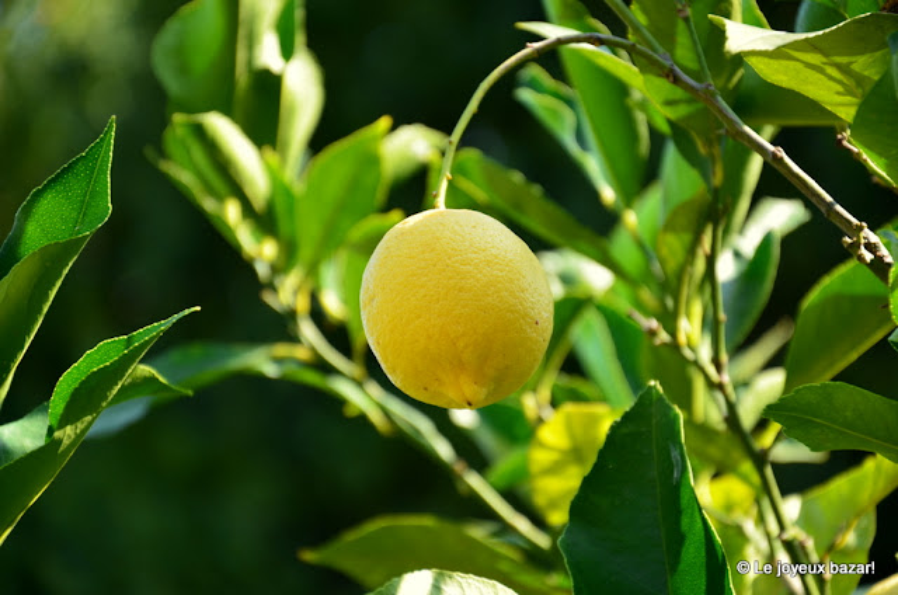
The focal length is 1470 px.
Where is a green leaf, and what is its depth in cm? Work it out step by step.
Pixel: (521, 204)
Opposite edges: (453, 167), (619, 268)
Size in pixels = sqrt((619 - 453)**2 + (268 - 167)**2) = 194 px
Real size ~ 8.0 cm
Distance from the camera = focal length * real size / size in pixels = 1470 * 8.0 / 194 = 60.6 cm
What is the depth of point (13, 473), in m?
0.43
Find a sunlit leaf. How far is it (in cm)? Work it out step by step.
Pixel: (836, 338)
Opposite edges: (789, 390), (872, 274)
Size in pixels = sqrt((872 - 789)**2 + (390 - 274)**2) = 143 px
Real size ~ 5.2 cm
Distance from the camera = focal length * real size / size in pixels = 1470 * 5.2 / 143 = 53.5 cm
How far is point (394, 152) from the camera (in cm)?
72.7
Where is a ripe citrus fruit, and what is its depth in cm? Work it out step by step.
Pixel: (456, 308)
Opposite edges: (413, 216), (498, 399)
Size in pixels = sqrt((498 - 413)**2 + (399 - 216)**2) = 202 px
Real size ~ 6.3 cm
Distance from the camera = focal length * real size / size in pixels = 1470 * 6.3 / 202 = 45.8 cm
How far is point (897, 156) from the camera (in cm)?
43.4
